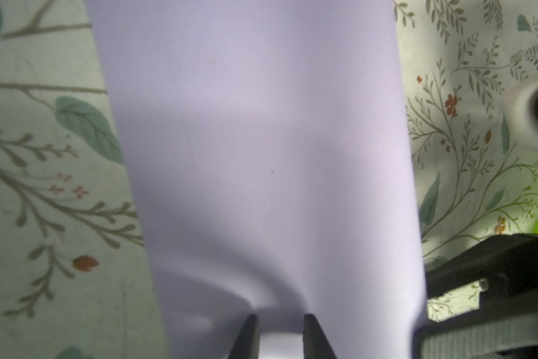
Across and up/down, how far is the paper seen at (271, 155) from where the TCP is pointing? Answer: 0.3 centimeters to the left and 6.2 centimeters up
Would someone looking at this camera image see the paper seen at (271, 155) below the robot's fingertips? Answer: no
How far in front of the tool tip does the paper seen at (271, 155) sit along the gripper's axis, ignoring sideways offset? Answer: 2.4 centimeters
